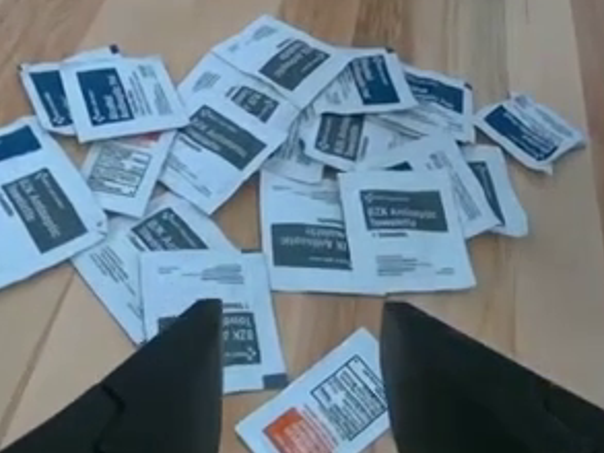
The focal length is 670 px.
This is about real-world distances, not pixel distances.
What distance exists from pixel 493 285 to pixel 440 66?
0.439ft

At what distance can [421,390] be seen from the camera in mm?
90

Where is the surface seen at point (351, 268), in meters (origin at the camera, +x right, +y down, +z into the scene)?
(0.019, 0.017, 0.279)

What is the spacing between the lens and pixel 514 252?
30.6 cm

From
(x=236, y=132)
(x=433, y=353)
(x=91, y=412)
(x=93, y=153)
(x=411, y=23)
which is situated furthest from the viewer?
(x=411, y=23)

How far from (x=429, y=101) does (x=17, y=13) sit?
211 millimetres

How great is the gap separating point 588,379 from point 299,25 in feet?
0.72

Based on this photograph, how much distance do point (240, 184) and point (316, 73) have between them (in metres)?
0.09

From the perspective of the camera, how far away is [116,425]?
6.5 centimetres

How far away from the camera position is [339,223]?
0.951 ft

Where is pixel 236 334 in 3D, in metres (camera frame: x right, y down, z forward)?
(-0.025, 0.040, 0.250)

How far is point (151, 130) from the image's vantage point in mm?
292

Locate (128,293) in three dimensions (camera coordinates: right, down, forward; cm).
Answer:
(-6.5, 2.5, 24.9)

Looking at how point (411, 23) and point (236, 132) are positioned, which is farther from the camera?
point (411, 23)

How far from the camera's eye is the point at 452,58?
37.5 centimetres

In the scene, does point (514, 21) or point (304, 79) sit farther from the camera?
point (514, 21)

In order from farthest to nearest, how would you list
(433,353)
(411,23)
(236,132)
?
(411,23) → (236,132) → (433,353)

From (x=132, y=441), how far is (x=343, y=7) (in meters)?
0.35

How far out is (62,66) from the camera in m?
0.30

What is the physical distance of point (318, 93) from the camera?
12.98 inches

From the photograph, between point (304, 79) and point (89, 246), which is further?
point (304, 79)

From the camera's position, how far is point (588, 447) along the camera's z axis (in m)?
0.07

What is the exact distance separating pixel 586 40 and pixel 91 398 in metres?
0.41
